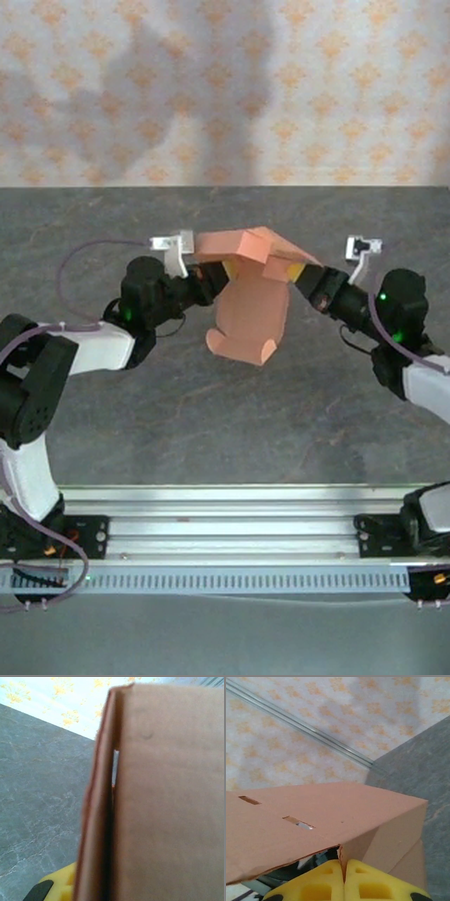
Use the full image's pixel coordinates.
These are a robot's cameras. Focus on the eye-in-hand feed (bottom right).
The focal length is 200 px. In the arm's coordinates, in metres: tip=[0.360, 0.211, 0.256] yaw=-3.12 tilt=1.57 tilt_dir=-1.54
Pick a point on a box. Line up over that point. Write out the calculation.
Box: at (280, 831)
Where the gripper would land: (345, 869)
Offset right in the picture: about 0.004 m
Offset up in the picture: about 0.000 m
Picture right, in the arm's axes = (cos(yaw), sin(yaw)) = (cos(-3.12), sin(-3.12)) = (-1.000, -0.022)
Picture up, in the arm's axes = (-sin(yaw), cos(yaw)) = (0.022, -1.000)
Move = offset right * picture right + offset up * picture up = 0.004 * (-1.000, -0.022) + 0.000 * (0.022, -1.000) = (-0.004, 0.000) m
New position = tip + move = (0.360, 0.211) + (-0.004, 0.000) = (0.356, 0.211) m
Length of the move = sqrt((-0.004)^2 + 0.000^2) = 0.004 m
Lined up already (within 0.02 m)? 0.004 < 0.02, so yes
